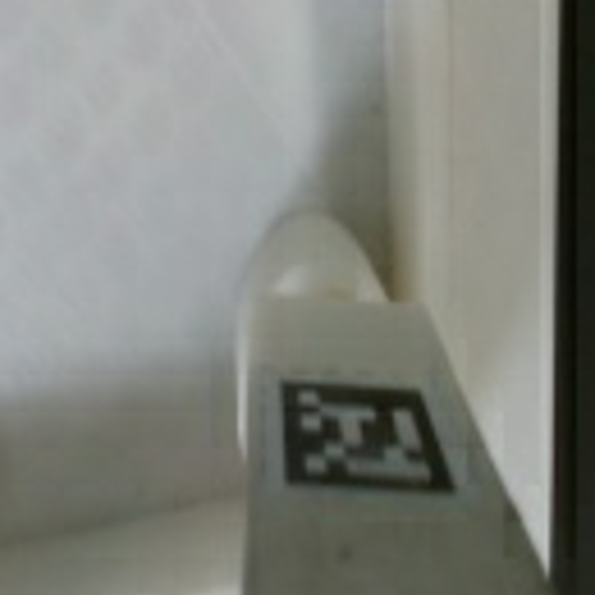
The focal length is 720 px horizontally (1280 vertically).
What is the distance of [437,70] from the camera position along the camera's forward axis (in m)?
0.13

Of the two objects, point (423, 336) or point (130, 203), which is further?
point (130, 203)

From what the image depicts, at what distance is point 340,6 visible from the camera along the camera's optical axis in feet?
0.49

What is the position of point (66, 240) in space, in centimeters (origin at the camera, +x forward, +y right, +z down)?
(15.1, -4.7, -0.7)

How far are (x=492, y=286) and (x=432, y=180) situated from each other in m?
0.02

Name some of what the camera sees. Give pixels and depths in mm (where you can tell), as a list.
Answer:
- leg [382, 560]
- white panel [38, 203]: 149 mm

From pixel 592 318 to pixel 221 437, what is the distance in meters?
0.09

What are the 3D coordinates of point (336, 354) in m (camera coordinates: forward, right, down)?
(0.097, 0.005, 0.004)

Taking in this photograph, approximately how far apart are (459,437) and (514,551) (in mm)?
15

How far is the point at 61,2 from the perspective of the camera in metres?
0.14

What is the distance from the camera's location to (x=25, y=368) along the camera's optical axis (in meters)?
0.15

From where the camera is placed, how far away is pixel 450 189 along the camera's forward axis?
0.13m

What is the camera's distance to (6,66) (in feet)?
0.47

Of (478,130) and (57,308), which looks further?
(57,308)

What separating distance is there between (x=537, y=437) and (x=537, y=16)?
0.152 ft

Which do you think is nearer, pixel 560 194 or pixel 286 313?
pixel 286 313

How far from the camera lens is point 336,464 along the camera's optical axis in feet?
0.26

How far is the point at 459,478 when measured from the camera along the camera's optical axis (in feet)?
0.26
